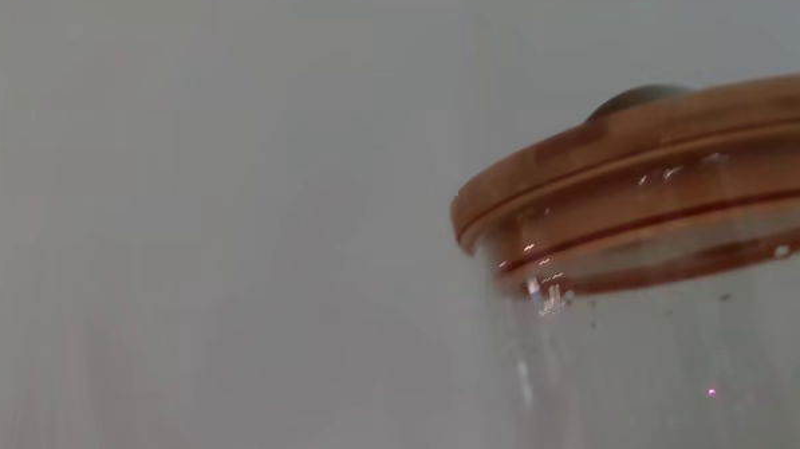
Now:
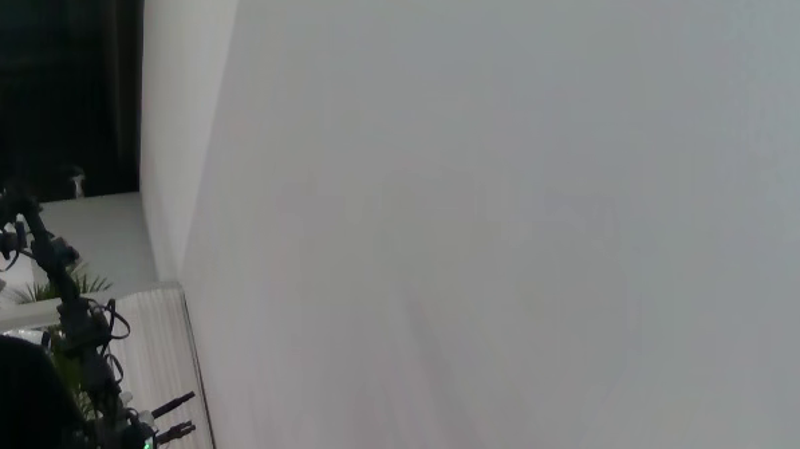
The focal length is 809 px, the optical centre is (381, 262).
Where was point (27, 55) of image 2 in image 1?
out of view
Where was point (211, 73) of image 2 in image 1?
out of view
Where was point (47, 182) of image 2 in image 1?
out of view
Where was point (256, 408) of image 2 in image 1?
out of view
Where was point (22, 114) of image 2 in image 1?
out of view
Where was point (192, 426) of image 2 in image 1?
out of view
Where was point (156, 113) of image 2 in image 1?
out of view
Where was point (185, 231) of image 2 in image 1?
out of view
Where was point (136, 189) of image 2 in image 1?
out of view
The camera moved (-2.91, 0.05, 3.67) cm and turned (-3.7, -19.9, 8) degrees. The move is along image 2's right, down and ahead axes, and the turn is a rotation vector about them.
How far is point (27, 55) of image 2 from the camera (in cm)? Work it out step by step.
Match in image 1: out of view, so can't triangulate
Depth by eye ≈ 420.2 cm
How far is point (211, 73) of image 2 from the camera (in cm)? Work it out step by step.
Match in image 1: out of view, so can't triangulate
Depth by eye ≈ 235.4 cm
